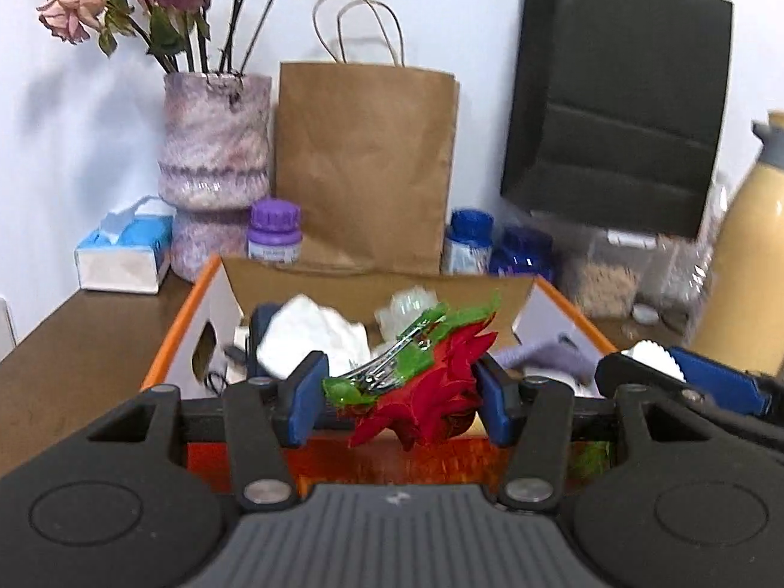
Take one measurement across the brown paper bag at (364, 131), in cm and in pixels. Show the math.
Real size ≈ 20.8 cm
Endpoints: (275, 123), (453, 140)
Apparent size = √((453 - 275)² + (140 - 123)²) = 179 px
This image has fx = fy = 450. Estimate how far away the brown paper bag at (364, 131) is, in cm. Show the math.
Distance from the camera = focal length × real size / apparent size = 450 × 20.8 / 179 = 52.3 cm
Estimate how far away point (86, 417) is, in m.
0.255
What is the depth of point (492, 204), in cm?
59.3
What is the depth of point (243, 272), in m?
0.404
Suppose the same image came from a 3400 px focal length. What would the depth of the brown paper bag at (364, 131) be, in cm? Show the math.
Distance from the camera = focal length × real size / apparent size = 3400 × 20.8 / 179 = 395.1 cm
